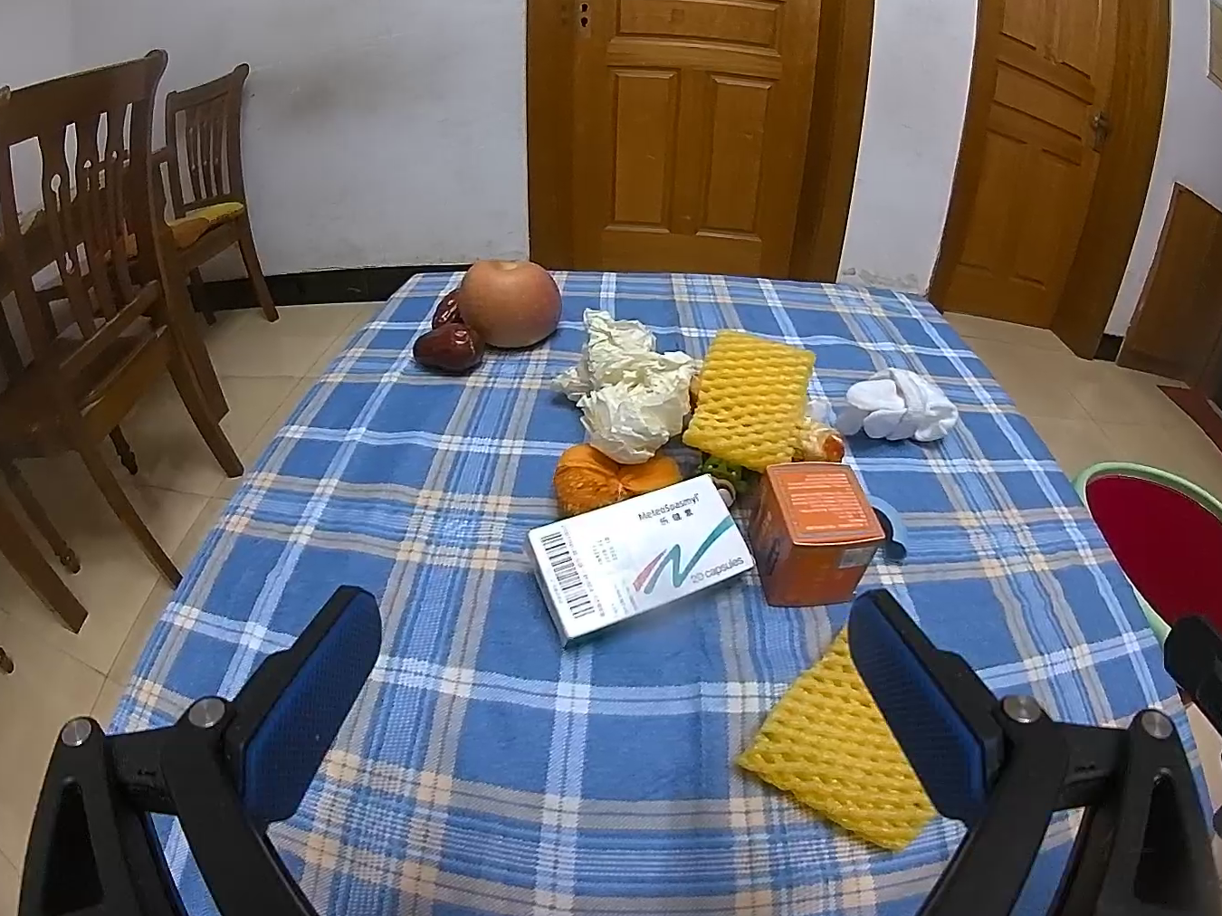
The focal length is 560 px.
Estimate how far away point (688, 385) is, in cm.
27.6
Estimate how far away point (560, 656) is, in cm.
21.2
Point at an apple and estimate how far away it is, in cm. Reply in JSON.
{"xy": [510, 304], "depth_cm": 37.5}
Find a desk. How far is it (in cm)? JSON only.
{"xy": [463, 784], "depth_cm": 16.6}
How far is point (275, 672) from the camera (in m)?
0.070
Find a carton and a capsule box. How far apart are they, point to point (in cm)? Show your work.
Carton: at (816, 544), depth ≈ 20.8 cm
Capsule box: at (640, 571), depth ≈ 22.1 cm
Gap across the image ≈ 7.1 cm
Depth gap = 22.1 - 20.8 = 1.3 cm
Total distance = √(gap across the image² + depth gap²) = √(7.1² + 1.3²) = 7.2 cm
